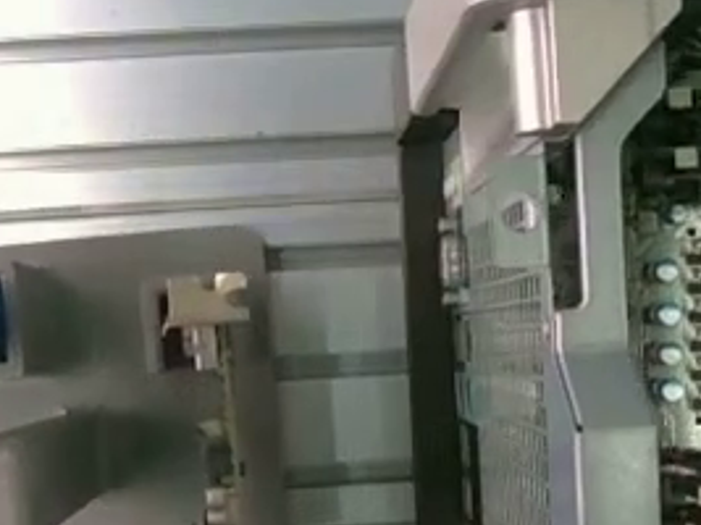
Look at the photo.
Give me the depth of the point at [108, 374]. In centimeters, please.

36.5 centimeters

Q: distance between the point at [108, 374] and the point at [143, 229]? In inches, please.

2.1 inches

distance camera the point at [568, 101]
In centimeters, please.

21.9 centimeters

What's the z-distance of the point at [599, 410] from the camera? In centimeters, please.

21.3 centimeters

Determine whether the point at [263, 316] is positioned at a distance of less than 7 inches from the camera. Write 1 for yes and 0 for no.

0

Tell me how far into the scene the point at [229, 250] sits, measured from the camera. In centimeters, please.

37.2 centimeters

